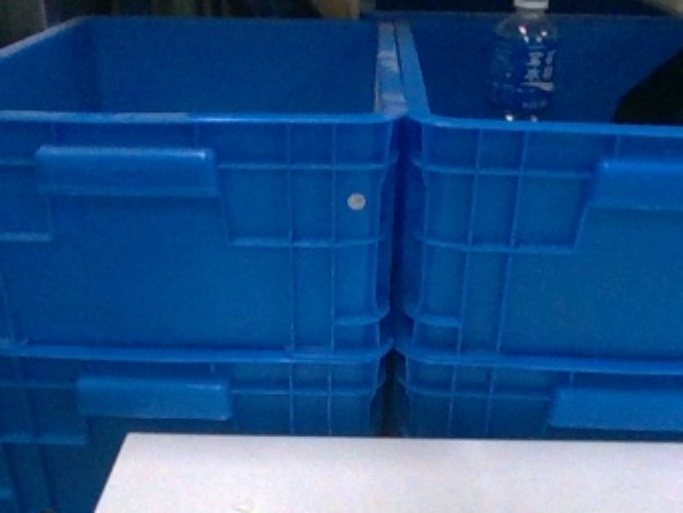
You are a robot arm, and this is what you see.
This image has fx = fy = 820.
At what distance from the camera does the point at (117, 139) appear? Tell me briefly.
The point at (117, 139) lies at roughly 46.9 cm from the camera.
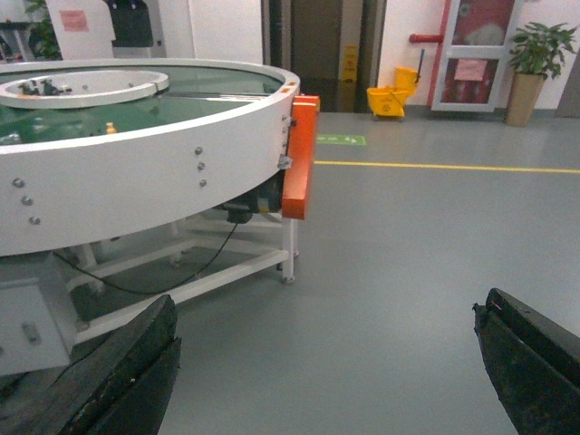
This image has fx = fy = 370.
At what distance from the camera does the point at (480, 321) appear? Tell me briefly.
The point at (480, 321) lies at roughly 9.8 cm from the camera.
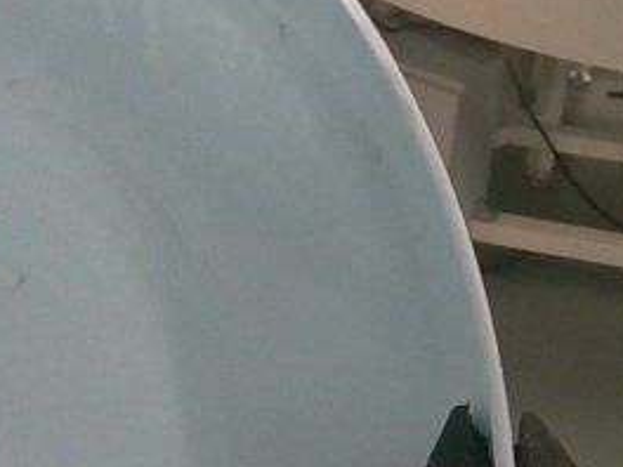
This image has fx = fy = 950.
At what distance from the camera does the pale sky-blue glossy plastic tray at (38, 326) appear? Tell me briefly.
The pale sky-blue glossy plastic tray at (38, 326) lies at roughly 13.9 cm from the camera.
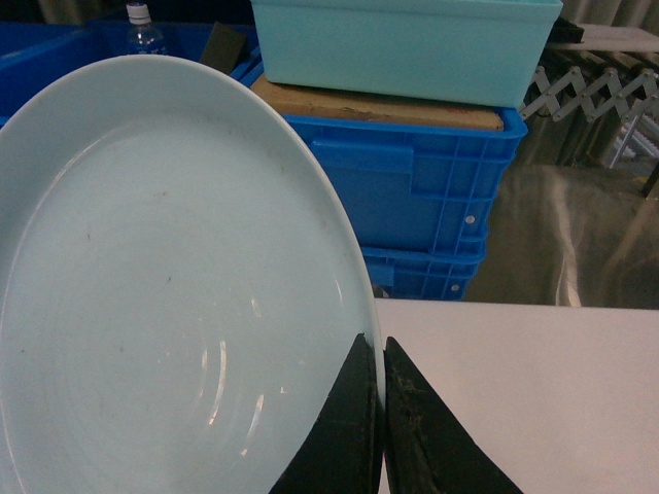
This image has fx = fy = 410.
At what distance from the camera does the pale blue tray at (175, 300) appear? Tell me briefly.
The pale blue tray at (175, 300) lies at roughly 12.9 cm from the camera.
